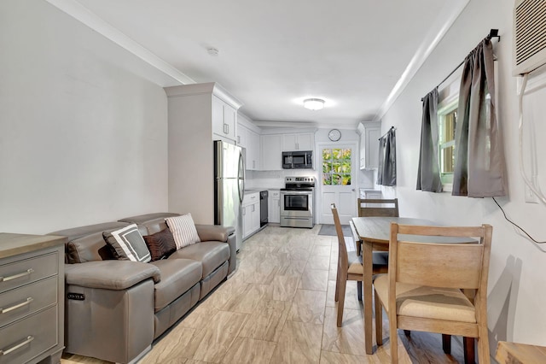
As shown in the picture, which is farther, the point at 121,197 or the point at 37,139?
the point at 121,197

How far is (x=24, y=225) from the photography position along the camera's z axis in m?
1.88

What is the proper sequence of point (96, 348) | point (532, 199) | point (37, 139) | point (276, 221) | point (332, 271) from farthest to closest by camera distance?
1. point (276, 221)
2. point (332, 271)
3. point (37, 139)
4. point (96, 348)
5. point (532, 199)

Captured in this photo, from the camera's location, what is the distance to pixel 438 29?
7.78 ft

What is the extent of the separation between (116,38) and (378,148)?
481cm

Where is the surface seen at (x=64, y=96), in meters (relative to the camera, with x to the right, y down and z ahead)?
(-1.76, -0.72, 2.16)

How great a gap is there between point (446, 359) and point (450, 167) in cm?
156

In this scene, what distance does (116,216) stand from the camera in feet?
8.82

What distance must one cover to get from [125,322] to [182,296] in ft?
1.93

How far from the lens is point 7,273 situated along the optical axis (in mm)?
1327

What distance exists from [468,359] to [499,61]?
184 cm

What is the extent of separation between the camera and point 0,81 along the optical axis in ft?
5.73

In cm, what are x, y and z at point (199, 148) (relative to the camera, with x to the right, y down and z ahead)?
(-99, -45, 341)

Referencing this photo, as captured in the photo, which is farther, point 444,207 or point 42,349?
point 444,207

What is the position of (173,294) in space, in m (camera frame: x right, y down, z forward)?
(-0.77, 0.87, 1.97)

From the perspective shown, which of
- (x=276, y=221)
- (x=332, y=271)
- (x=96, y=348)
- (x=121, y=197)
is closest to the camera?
(x=96, y=348)

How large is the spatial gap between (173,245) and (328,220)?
4747mm

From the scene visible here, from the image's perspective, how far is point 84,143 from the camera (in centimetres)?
234

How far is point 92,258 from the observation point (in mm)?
1998

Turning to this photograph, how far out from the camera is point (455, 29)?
215 cm

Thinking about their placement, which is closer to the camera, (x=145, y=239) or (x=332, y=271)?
(x=145, y=239)

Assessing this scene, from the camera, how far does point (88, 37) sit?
7.73 feet

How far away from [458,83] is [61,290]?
3.23m
